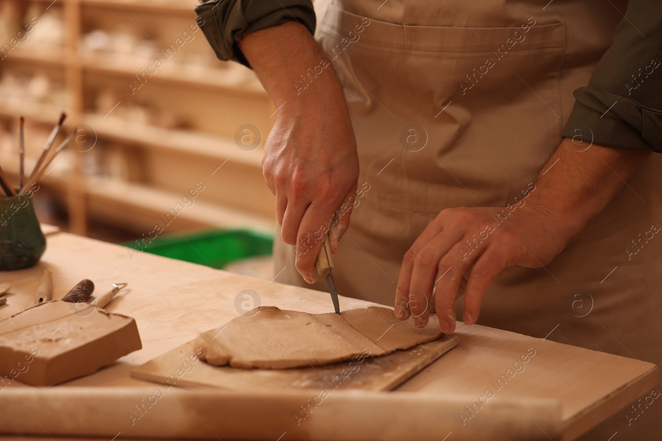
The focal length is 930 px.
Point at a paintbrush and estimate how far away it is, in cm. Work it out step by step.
Location: (46, 147)
Opposite edges: (23, 188), (65, 113)
Size in pixels = √((65 - 23)² + (188 - 113)²) = 86 px
Real size ≈ 10.2 cm
Distance = focal length × real size / size in pixels = 930 × 10.2 / 86 = 110.3 cm
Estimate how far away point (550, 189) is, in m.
0.97
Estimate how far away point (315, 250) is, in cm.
98.7
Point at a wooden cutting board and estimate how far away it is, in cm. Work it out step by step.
Location: (295, 378)
Opposite edges: (131, 375), (456, 344)
Size in pixels = √((456 - 131)² + (375 - 344)²) = 326 px
Real size ≈ 29.7 cm
Distance = focal length × real size / size in pixels = 930 × 29.7 / 326 = 84.7 cm
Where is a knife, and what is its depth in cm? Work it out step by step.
Location: (326, 271)
Opposite edges: (324, 237), (338, 315)
Size in pixels = √((338 - 324)² + (315 - 237)²) = 79 px
Real size ≈ 8.4 cm
Distance = focal length × real size / size in pixels = 930 × 8.4 / 79 = 98.9 cm
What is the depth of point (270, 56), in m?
1.07
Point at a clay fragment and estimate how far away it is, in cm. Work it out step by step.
Location: (310, 338)
Opposite edges: (195, 344), (439, 330)
Size in pixels = √((439 - 195)² + (344 - 330)²) = 244 px
Real size ≈ 23.4 cm
Distance = focal length × real size / size in pixels = 930 × 23.4 / 244 = 89.2 cm
